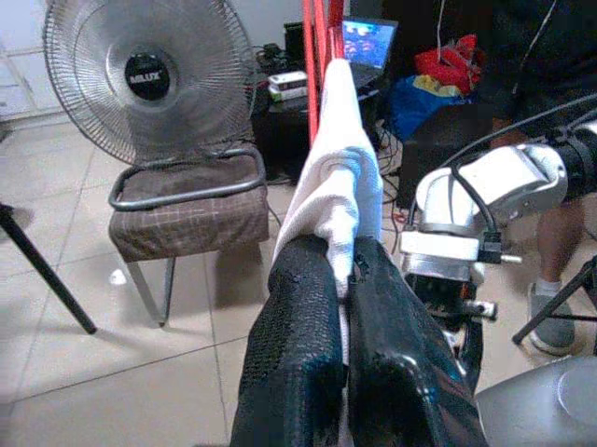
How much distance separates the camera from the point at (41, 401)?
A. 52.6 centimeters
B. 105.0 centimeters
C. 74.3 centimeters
B. 105.0 centimeters
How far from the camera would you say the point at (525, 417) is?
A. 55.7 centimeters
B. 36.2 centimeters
B. 36.2 centimeters
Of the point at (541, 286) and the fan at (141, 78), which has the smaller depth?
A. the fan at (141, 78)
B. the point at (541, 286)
A. the fan at (141, 78)
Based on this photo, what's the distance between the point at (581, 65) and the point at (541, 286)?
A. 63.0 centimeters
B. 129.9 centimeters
A. 63.0 centimeters
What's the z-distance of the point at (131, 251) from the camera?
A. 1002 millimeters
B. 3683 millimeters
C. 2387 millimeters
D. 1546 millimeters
A. 1002 millimeters
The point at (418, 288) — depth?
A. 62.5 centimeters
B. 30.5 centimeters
B. 30.5 centimeters
